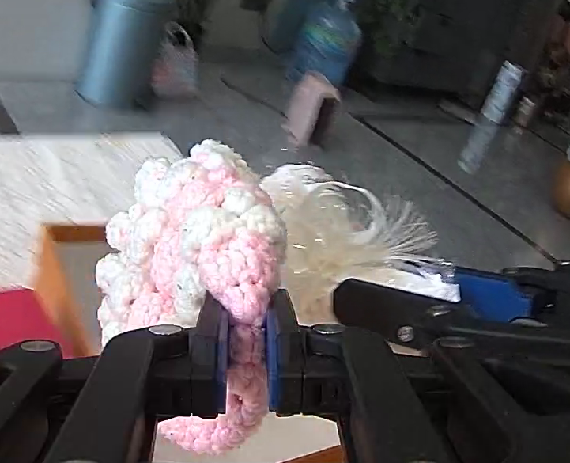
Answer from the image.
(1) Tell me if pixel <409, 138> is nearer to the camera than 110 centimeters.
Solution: no
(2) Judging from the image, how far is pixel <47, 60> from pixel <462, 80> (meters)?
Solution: 2.455 meters
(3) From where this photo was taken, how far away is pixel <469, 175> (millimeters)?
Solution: 2358 millimeters
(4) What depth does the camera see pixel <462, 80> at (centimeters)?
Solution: 333.0 centimeters
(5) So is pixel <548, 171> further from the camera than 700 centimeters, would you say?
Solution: no
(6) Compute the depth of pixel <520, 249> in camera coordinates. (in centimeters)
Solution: 193.4 centimeters
